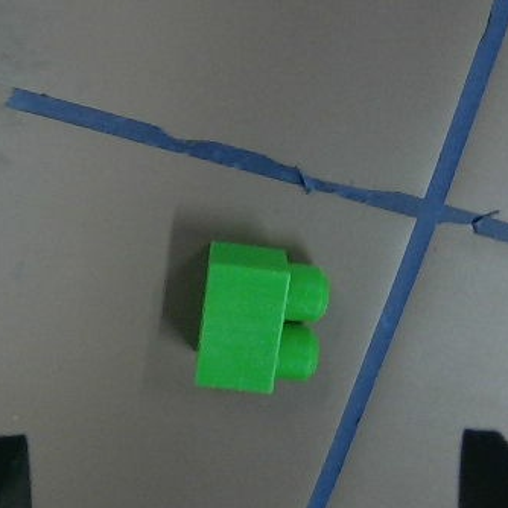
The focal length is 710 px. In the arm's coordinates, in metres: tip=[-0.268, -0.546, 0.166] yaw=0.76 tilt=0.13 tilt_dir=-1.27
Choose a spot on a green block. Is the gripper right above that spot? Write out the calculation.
Green block: at (262, 297)
Where the gripper would land: (235, 226)
Error right in the picture ~ 0.012 m
Error up in the picture ~ -0.025 m
Picture right, in the arm's axes = (cos(yaw), sin(yaw)) = (cos(0.76), sin(0.76)) = (0.725, 0.689)
Picture up, in the arm's axes = (-sin(yaw), cos(yaw)) = (-0.689, 0.725)
Move = error right * picture right + error up * picture up = 0.012 * (0.725, 0.689) + (-0.025) * (-0.689, 0.725) = (0.026, -0.010) m
New position = tip + move = (-0.268, -0.546) + (0.026, -0.010) = (-0.242, -0.556) m
Distance to move = sqrt(0.026**2 + (-0.010)**2) = 0.028 m
Lined up (within 0.02 m)? 0.028 >= 0.02, so no
